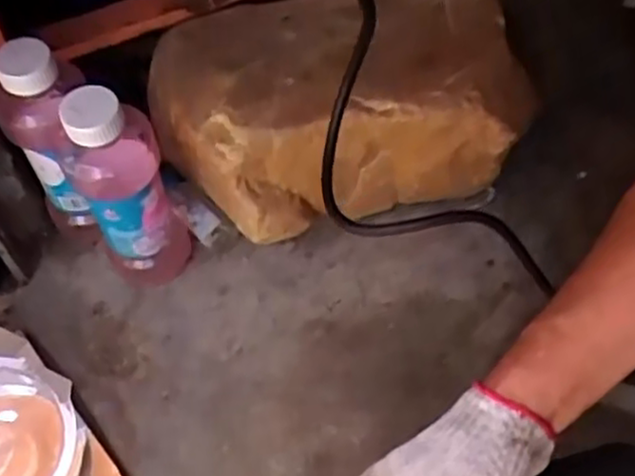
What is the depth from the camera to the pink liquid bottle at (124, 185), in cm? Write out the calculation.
Edge pixels: (86, 85), (157, 285)
Physical span parallel to the image plane ≈ 17.2 cm
Span in pixels = √((157 - 86)² + (285 - 85)²) = 212 px
Focal length ≈ 730 px
Depth = focal length × physical span / span in pixels = 730 × 17.2 / 212 = 59.2 cm
